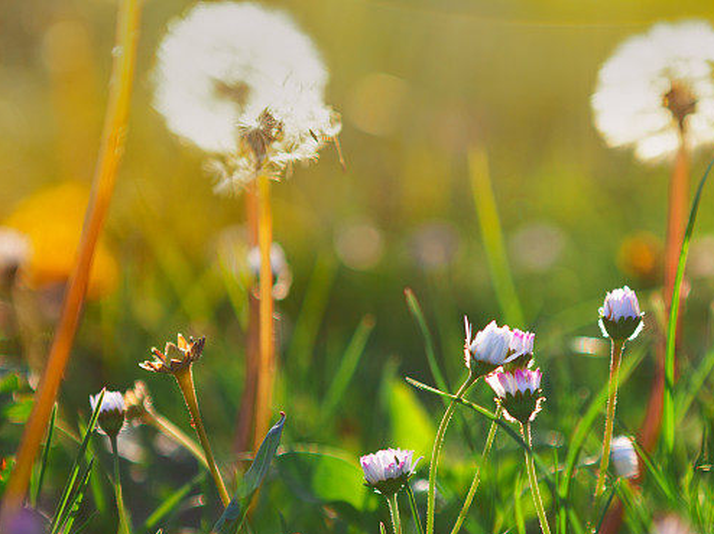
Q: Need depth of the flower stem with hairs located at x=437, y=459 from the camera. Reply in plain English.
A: The z-distance from the camera to the flower stem with hairs located at x=437, y=459 is 28.1 centimeters.
